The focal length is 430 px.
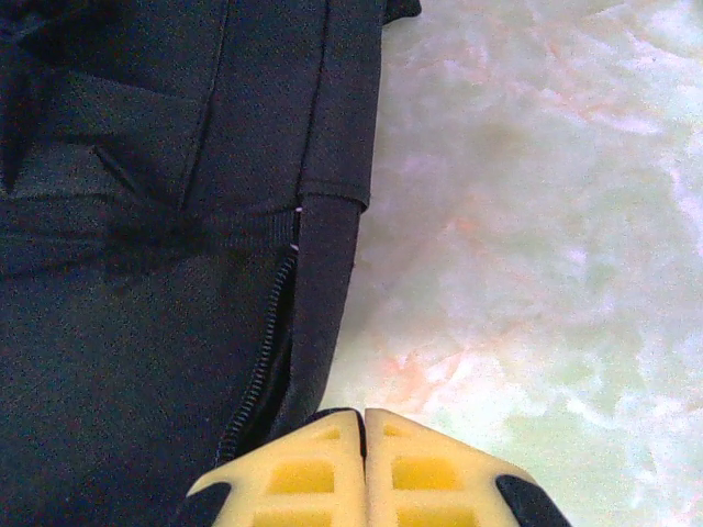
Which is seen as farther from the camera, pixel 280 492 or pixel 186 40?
pixel 186 40

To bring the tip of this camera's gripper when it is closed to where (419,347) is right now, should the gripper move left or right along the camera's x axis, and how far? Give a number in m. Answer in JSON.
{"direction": "right", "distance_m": 0.026}

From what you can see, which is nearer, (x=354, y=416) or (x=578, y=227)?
(x=354, y=416)

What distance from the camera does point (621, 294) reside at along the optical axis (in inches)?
7.12

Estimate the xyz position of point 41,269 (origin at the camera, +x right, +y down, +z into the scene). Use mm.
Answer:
(-132, 2, 179)

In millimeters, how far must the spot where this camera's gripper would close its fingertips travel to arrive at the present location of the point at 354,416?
9

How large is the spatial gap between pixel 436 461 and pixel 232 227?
0.421 feet

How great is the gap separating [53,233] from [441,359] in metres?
0.172

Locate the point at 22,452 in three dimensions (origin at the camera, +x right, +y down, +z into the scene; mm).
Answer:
(-129, 73, 164)

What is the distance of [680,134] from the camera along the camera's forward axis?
7.61 inches

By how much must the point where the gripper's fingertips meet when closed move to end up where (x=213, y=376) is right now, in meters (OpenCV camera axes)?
(-0.055, 0.006, 0.068)

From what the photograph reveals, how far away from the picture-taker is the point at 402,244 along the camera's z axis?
19.1 cm

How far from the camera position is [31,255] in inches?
7.03

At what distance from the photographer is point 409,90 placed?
0.679 ft

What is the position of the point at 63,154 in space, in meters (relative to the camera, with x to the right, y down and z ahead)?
(-0.128, -0.048, 0.185)

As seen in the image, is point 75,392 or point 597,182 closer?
point 75,392

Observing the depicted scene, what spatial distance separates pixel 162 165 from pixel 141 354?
0.080m

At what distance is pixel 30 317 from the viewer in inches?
6.89

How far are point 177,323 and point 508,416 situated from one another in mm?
138

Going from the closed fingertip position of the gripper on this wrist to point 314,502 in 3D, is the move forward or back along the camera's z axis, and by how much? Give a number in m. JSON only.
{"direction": "back", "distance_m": 0.034}

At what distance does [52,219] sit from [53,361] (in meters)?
0.059

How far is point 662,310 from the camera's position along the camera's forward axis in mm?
178

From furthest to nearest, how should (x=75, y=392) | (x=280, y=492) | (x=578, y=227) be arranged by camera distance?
1. (x=578, y=227)
2. (x=75, y=392)
3. (x=280, y=492)

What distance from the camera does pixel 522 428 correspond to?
0.173 m

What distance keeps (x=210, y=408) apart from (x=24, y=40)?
19.3 centimetres

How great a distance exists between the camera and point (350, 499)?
59 mm

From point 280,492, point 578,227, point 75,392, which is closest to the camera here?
point 280,492
